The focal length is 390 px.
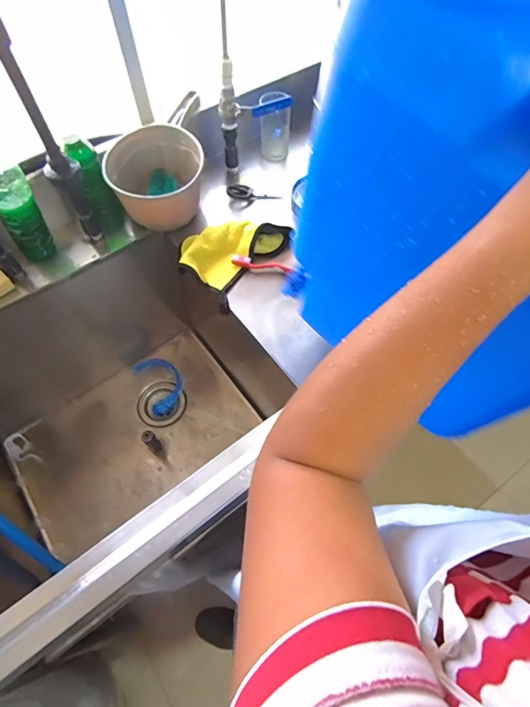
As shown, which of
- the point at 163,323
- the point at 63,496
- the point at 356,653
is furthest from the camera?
the point at 163,323

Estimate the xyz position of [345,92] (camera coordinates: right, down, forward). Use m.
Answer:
(0.058, -0.187, 0.276)

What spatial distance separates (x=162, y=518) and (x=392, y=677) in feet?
1.293

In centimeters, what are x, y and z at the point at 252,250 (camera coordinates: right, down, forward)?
(-2.2, -18.1, 68.0)

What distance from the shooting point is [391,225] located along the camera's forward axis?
1.037 ft

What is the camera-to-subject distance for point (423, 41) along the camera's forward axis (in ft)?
0.755

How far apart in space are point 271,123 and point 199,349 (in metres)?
0.535

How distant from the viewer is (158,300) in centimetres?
100.8

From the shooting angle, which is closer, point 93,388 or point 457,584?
point 457,584

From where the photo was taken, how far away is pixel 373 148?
0.937ft

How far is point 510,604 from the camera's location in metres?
0.181

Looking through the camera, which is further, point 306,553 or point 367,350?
point 367,350

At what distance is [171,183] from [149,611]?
119.9 cm

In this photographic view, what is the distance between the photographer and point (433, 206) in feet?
0.917

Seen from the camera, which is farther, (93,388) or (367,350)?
(93,388)

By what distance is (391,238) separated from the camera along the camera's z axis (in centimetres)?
32.6

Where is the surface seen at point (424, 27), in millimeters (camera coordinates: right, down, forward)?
(94, -191, 227)

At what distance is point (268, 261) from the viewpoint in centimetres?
67.7

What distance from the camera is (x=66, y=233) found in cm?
72.9

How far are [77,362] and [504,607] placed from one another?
0.935 metres

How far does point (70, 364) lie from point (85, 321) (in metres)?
0.109

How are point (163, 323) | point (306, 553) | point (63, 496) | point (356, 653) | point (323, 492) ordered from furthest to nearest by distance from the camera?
point (163, 323) > point (63, 496) > point (323, 492) > point (306, 553) > point (356, 653)

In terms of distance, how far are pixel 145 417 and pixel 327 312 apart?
60.2 cm
